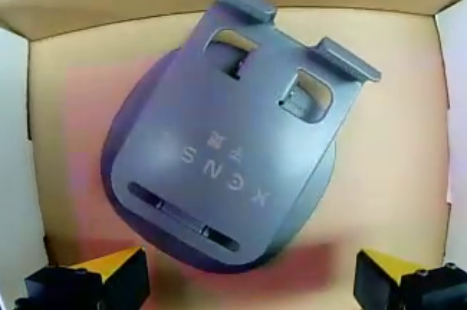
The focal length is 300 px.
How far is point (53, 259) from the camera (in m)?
0.109
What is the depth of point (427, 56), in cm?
11.2
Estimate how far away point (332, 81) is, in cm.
8.8
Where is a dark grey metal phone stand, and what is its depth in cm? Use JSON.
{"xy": [223, 154], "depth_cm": 8.9}
